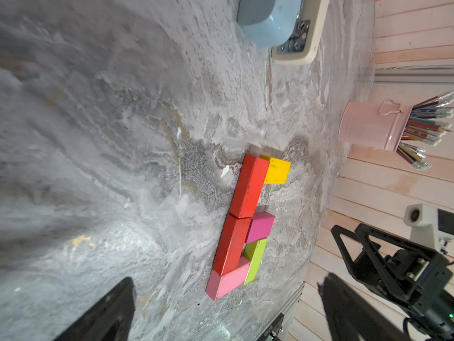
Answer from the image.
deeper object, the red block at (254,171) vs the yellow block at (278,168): the yellow block
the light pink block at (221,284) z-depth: 20.0 centimeters
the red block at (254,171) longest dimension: 5.8 centimeters
